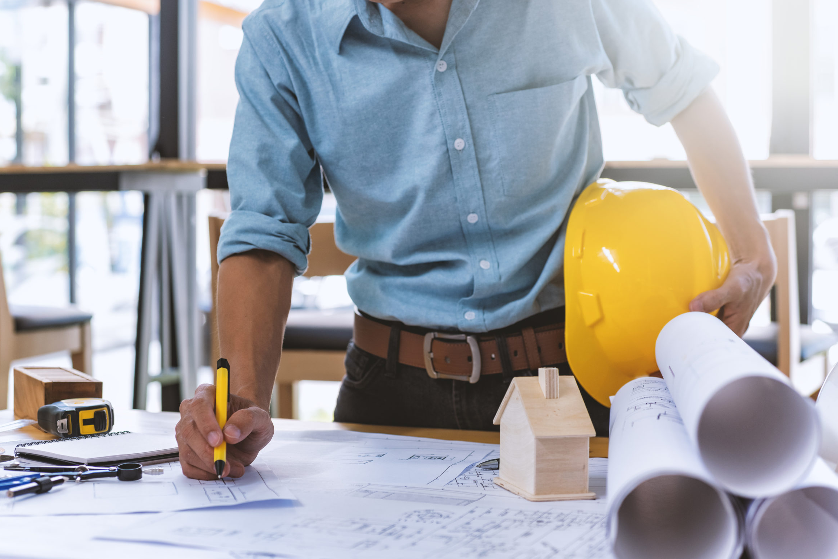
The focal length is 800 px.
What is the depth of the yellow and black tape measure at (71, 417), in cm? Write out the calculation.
Edges: (37, 420), (114, 415)
True size ≈ 9.0 cm
Size in pixels = sqrt((114 - 37)^2 + (420 - 415)^2) = 77 px
Depth = focal length * true size / size in pixels = 800 * 9.0 / 77 = 93.5 cm
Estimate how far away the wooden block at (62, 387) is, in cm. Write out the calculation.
Edges: (14, 392), (102, 392)
True size ≈ 11.5 cm
Size in pixels = 102 - 14 = 88 px
Depth = focal length * true size / size in pixels = 800 * 11.5 / 88 = 104.5 cm
